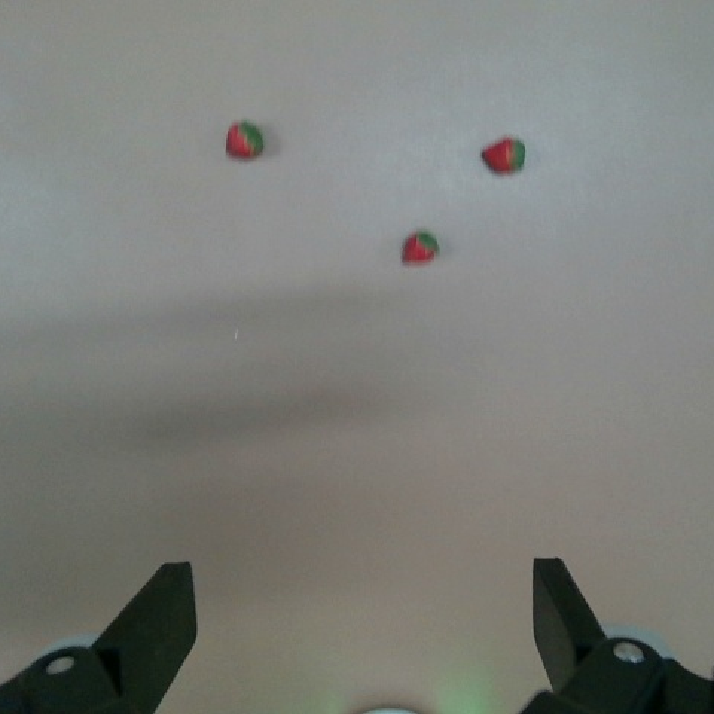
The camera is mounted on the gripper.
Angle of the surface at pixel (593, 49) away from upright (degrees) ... 90
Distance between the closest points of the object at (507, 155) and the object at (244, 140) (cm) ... 20.9
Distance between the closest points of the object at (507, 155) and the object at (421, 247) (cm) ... 8.5
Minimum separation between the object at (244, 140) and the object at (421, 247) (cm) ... 16.0
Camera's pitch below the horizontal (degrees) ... 76
